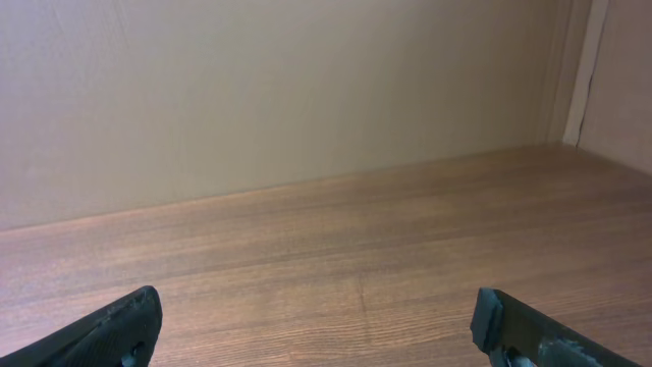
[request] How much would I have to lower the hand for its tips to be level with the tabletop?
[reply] The tips are 189 mm up.
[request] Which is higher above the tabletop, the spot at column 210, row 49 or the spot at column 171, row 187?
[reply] The spot at column 210, row 49 is higher.
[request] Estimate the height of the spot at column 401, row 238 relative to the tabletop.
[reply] It's 0 mm up.
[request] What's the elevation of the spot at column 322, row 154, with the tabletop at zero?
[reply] Its height is 47 mm.
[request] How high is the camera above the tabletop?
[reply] The camera is at 260 mm.
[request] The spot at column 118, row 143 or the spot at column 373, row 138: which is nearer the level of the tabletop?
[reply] The spot at column 373, row 138 is lower.
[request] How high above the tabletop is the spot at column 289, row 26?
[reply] Its height is 269 mm.
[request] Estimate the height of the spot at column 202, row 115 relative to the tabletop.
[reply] Its height is 151 mm.
